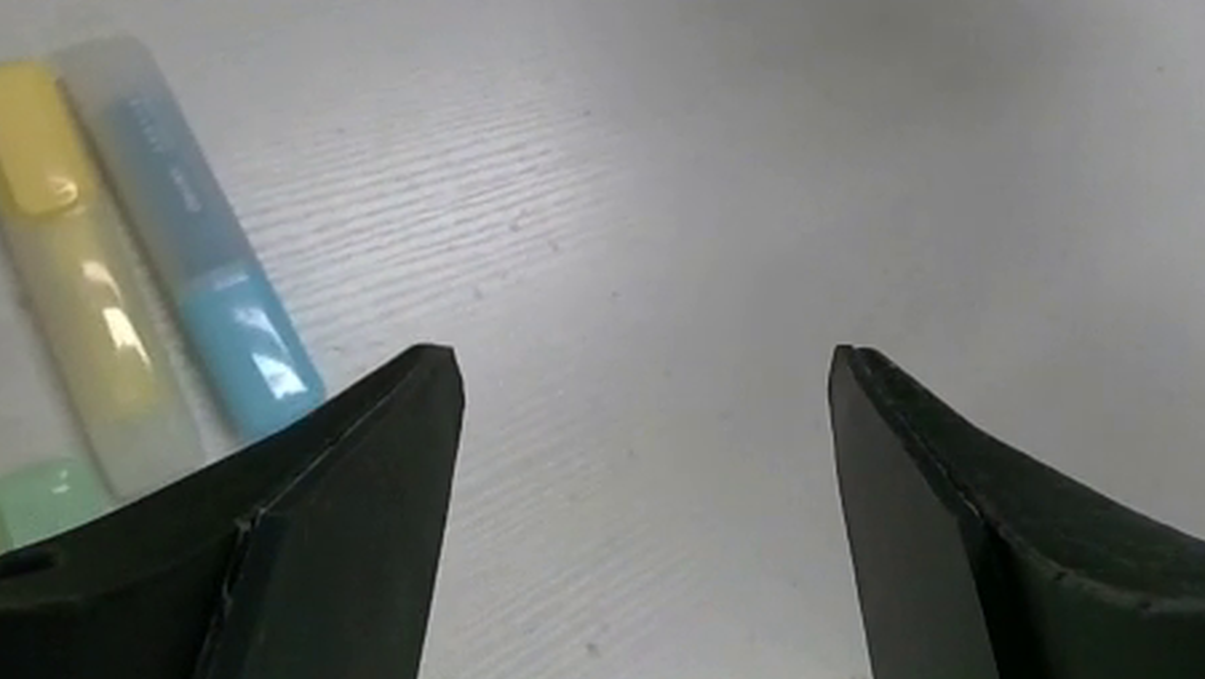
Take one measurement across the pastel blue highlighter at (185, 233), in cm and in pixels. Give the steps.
True size ≈ 2.4 cm
Opposite edges: (146, 253), (232, 210)
Size in the image = √((232 − 146)² + (253 − 210)²) = 96 px
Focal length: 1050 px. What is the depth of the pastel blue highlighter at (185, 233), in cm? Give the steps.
Distance from the camera = focal length × true size ÷ size in the image = 1050 × 2.4 ÷ 96 = 26.2 cm
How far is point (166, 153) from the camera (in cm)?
28.0
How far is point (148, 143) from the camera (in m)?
0.279
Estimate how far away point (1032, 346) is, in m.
0.406
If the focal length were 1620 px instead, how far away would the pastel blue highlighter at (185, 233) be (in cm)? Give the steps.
Distance from the camera = focal length × true size ÷ size in the image = 1620 × 2.4 ÷ 96 = 40.5 cm
